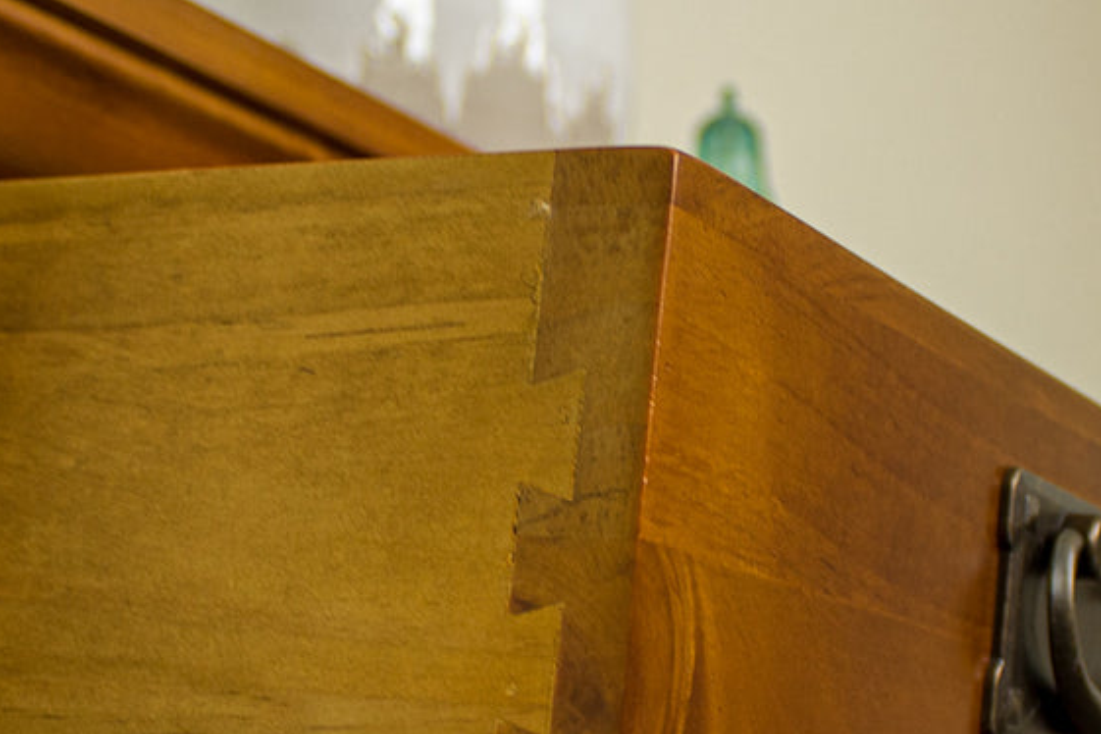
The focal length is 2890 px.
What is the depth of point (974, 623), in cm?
52.7
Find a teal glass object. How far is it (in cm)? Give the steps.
Location: (734, 146)
Edge pixels: (721, 93), (766, 197)
Size in pixels = sqrt((766 - 721)^2 + (197 - 93)^2) = 113 px
Physical size ≈ 3.7 cm
Depth = focal length * physical size / size in pixels = 2890 * 3.7 / 113 = 94.6 cm
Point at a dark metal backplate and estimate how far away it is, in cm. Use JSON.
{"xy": [1029, 650], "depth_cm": 54.1}
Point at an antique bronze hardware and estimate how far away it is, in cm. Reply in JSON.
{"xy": [1074, 634], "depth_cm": 54.6}
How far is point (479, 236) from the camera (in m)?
0.468
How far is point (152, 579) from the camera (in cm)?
47.9
